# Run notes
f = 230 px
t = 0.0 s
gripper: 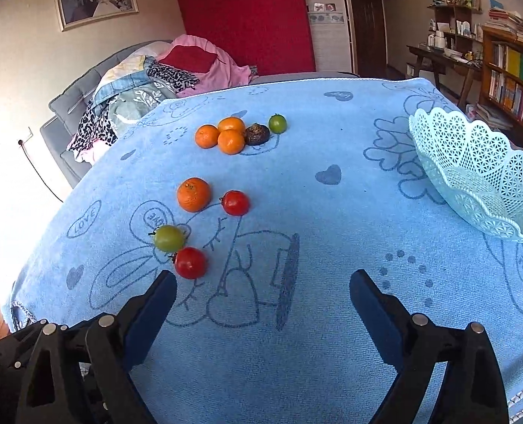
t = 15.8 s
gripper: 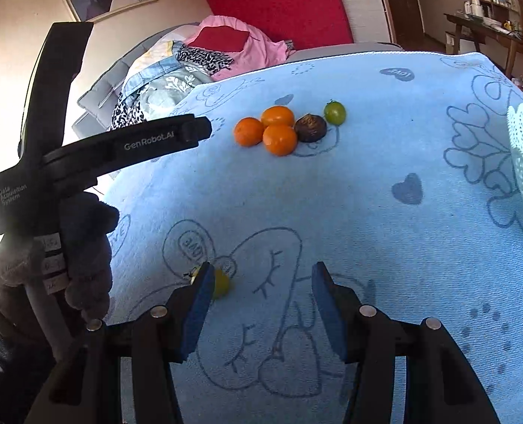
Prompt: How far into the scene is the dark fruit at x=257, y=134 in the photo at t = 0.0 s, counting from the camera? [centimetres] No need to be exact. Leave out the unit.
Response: 32

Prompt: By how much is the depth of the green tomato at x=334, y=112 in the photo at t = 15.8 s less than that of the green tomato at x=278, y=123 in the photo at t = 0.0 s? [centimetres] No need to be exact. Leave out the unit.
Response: 8

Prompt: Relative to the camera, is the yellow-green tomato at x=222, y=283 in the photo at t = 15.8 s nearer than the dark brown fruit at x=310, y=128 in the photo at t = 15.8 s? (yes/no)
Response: Yes

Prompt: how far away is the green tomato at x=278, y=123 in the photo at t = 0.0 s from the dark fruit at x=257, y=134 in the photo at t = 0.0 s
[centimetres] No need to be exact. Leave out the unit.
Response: 4

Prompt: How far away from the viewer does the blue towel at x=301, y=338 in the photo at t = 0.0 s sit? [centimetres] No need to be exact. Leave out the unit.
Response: 15

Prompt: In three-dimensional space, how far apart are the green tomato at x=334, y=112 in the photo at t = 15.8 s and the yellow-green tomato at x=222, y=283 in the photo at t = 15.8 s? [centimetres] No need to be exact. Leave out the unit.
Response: 23

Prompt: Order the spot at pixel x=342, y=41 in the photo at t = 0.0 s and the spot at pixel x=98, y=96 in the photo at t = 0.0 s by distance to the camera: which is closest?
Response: spot at pixel x=98, y=96 in the photo at t = 0.0 s

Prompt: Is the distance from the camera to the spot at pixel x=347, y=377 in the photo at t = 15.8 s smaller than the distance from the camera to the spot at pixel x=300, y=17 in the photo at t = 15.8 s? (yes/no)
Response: Yes

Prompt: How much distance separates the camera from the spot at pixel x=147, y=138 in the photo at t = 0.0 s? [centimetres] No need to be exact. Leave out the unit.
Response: 44

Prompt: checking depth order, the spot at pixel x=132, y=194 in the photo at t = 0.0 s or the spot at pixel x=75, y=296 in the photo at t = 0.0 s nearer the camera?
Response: spot at pixel x=75, y=296 in the photo at t = 0.0 s

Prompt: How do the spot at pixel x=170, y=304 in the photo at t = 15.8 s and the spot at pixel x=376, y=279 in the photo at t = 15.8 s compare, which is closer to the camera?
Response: spot at pixel x=170, y=304 in the photo at t = 15.8 s

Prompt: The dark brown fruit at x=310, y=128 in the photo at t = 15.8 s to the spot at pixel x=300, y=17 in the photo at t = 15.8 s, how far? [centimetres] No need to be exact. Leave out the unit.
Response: 306

